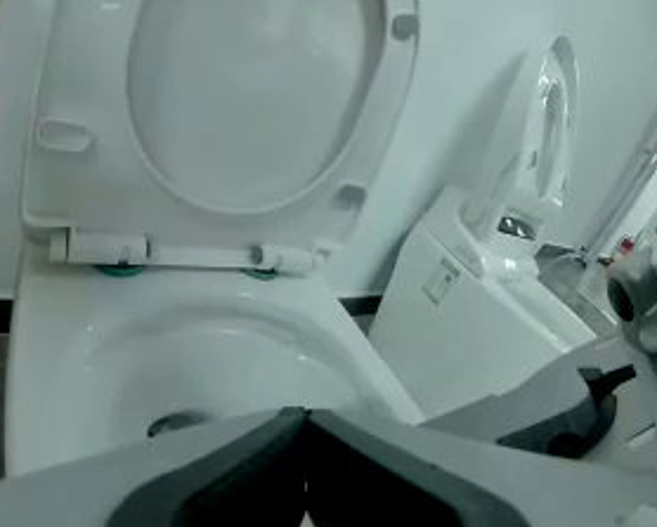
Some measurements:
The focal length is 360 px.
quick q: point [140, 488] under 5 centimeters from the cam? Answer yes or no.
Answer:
no
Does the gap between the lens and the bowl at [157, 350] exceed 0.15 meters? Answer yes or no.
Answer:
yes
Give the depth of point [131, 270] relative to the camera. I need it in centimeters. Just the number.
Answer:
32.0
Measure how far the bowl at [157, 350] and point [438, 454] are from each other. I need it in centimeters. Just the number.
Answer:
36.6
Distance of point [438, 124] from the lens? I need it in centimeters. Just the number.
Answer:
80.5
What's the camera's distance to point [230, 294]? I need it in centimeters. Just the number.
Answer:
38.7
